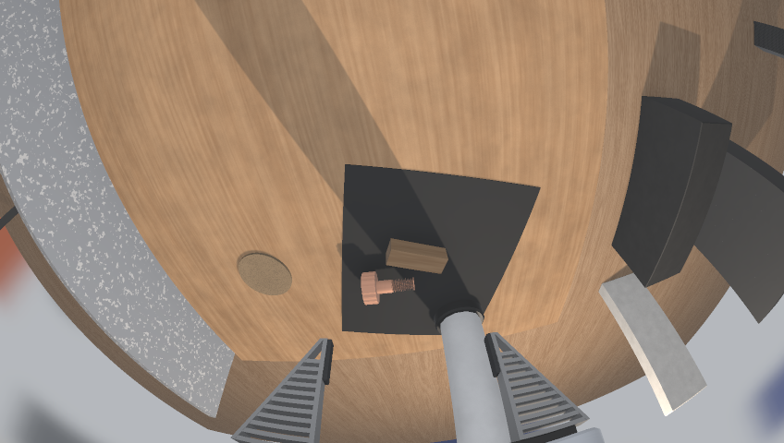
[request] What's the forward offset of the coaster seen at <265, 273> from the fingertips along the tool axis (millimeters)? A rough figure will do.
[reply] 234 millimetres
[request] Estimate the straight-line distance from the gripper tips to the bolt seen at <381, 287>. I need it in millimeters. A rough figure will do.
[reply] 279 millimetres
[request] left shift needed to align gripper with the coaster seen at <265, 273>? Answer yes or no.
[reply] yes
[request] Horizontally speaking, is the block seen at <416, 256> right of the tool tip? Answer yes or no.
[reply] yes
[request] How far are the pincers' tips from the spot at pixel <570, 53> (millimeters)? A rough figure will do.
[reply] 348 millimetres
